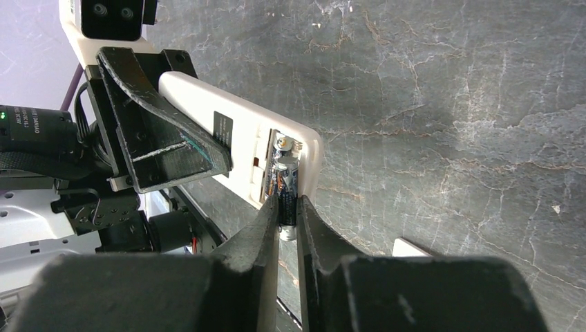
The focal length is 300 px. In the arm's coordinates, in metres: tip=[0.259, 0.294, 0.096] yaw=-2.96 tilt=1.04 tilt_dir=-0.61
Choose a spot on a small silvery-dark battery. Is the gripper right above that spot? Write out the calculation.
Small silvery-dark battery: pixel (287, 162)
Going straight down, the gripper lands at: (387, 173)
Gap right in the image ≈ 0.004 m
Gap up in the image ≈ 0.021 m
Image right, in the arm's axes = (cos(yaw), sin(yaw)) = (cos(-2.96), sin(-2.96)) = (-0.984, -0.181)
Image up, in the arm's axes = (-sin(yaw), cos(yaw)) = (0.181, -0.984)
Move = gap right · image right + gap up · image up = 0.004 · (-0.984, -0.181) + 0.021 · (0.181, -0.984) = (0.000, -0.021) m
New position = tip + move = (0.259, 0.294) + (0.000, -0.021) = (0.259, 0.273) m
Length of the move = √(0.000² + (-0.021)²) = 0.021 m
Lined up (within 0.02 m)? 0.021 ≥ 0.02, so no
